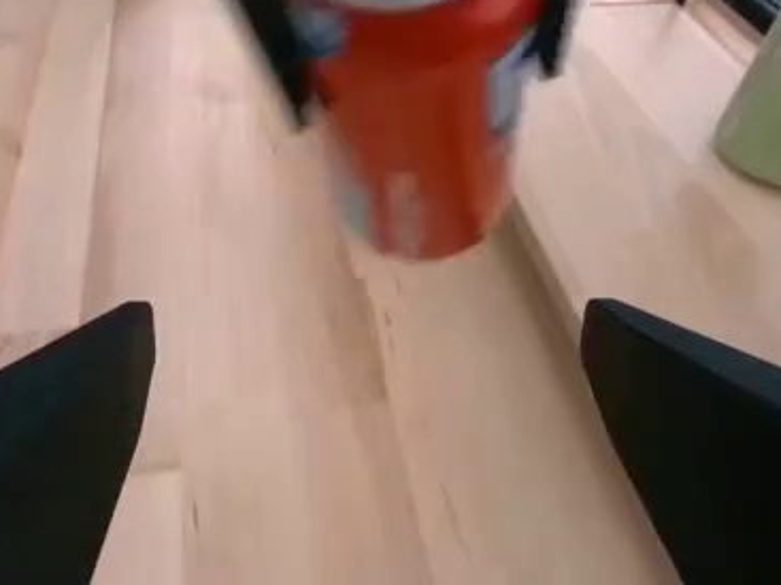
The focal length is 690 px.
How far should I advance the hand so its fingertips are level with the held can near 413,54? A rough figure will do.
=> about 68 mm
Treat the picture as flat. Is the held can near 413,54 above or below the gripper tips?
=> above
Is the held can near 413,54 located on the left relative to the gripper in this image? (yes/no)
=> no
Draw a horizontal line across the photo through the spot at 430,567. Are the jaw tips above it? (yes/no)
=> yes
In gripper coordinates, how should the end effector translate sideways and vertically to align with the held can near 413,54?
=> 13 mm to the right and 33 mm up
